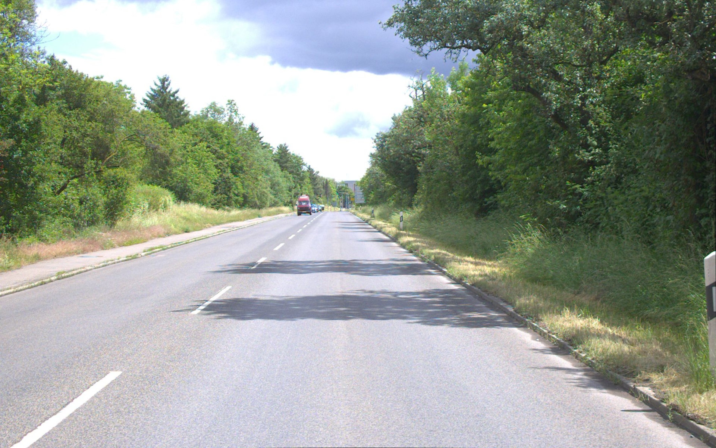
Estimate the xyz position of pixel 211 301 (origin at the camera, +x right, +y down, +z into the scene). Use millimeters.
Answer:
(-2238, 1256, 19847)

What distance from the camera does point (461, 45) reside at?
29.0 metres

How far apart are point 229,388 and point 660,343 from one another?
5237mm

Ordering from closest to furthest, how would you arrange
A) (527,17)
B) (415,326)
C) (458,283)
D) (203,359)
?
(203,359) < (415,326) < (458,283) < (527,17)

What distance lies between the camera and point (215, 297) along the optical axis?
68.4ft

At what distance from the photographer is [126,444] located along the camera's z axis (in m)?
8.07

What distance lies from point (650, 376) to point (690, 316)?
5.35 metres

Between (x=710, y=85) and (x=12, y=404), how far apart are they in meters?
11.9

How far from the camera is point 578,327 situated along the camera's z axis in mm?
14290

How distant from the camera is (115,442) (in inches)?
319

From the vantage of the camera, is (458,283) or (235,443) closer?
(235,443)

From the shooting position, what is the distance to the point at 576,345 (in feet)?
42.9

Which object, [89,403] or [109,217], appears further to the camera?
[109,217]

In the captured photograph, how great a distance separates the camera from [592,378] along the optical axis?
1123 centimetres

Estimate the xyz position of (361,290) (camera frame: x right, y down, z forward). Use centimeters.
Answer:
(11, 123, 2244)

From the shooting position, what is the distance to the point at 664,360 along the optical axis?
36.9 feet

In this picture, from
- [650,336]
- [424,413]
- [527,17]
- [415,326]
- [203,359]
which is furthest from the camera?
[527,17]

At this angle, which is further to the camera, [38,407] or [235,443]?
[38,407]

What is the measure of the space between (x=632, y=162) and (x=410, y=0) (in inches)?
265

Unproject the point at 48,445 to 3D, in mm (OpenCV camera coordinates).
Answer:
(-1948, 1420, 8108)

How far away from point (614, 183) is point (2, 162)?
16.0 m

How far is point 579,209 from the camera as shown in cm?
2993

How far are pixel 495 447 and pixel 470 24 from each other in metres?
22.6
